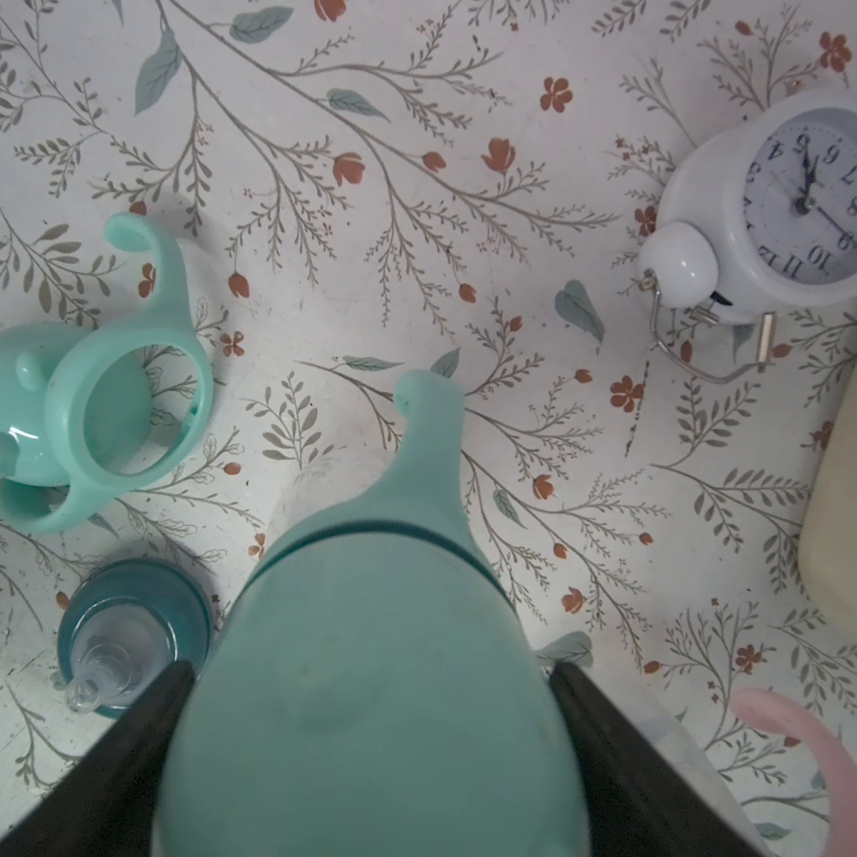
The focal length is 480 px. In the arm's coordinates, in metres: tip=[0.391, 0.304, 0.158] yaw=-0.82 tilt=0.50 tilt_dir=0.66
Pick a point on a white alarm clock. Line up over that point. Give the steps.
White alarm clock: pixel (768, 215)
Spot straight below the gripper: (361, 539)
Offset right in the image ≈ 0.171 m
Offset up in the image ≈ 0.136 m
Image right, in the arm's axes = (cos(yaw), sin(yaw)) = (cos(-0.82), sin(-0.82)) = (0.682, -0.731)
Image up, in the arm's axes = (-sin(yaw), cos(yaw)) = (0.731, 0.682)
Move = offset right · image right + offset up · image up = 0.171 · (0.682, -0.731) + 0.136 · (0.731, 0.682) = (0.216, -0.032) m
Goal = tip + move = (0.391, 0.304) + (0.216, -0.032) = (0.607, 0.272) m
Distance to move = √(0.216² + (-0.032)²) = 0.218 m
Lined up before the move (within 0.02 m)? 0.218 ≥ 0.02, so no
